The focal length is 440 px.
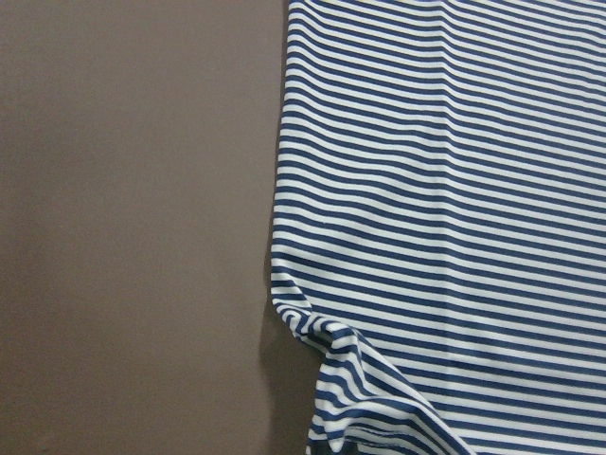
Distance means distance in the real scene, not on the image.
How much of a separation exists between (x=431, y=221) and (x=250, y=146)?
94mm

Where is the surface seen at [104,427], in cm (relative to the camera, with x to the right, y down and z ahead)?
(-7.8, 7.8, 17.3)

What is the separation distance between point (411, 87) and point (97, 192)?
0.537 feet

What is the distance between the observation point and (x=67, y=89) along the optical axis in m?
0.203

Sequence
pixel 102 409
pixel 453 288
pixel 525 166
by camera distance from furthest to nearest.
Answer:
pixel 525 166, pixel 453 288, pixel 102 409

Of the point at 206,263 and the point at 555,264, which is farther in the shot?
the point at 555,264

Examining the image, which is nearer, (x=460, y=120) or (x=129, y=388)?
(x=129, y=388)

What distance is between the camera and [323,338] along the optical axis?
180 millimetres

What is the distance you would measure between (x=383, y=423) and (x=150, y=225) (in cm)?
12.6

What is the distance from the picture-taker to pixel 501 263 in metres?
0.213

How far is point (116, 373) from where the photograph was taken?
0.179m

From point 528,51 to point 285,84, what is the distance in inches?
5.65

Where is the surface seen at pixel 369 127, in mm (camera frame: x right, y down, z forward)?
(33, -52, 222)

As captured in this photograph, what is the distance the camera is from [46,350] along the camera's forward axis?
0.177 m

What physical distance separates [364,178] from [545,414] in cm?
13.6

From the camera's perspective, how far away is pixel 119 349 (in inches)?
7.12

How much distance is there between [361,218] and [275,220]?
4.1 centimetres

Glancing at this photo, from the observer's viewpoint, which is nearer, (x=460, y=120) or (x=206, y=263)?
(x=206, y=263)

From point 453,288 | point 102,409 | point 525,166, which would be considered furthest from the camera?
point 525,166

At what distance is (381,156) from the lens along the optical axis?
0.716ft

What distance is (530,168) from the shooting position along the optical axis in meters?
0.229

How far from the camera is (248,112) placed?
21.3 centimetres

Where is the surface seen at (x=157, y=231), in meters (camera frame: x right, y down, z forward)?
(-0.064, 0.001, 0.194)
